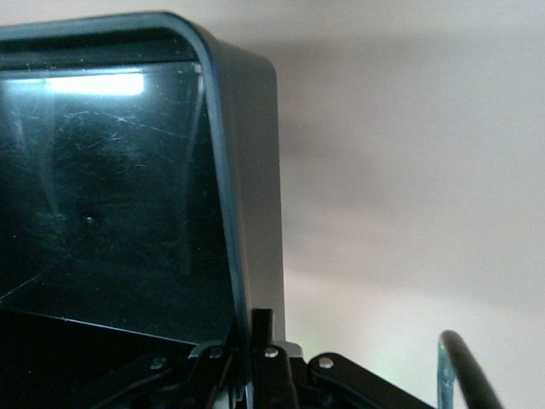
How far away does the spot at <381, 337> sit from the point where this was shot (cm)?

46.7cm.

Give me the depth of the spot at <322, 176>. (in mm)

352mm.

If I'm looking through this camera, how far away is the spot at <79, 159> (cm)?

24.6cm.

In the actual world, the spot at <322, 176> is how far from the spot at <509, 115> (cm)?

17.0cm.

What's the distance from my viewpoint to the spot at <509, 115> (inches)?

10.3in.

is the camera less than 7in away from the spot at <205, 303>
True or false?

False.

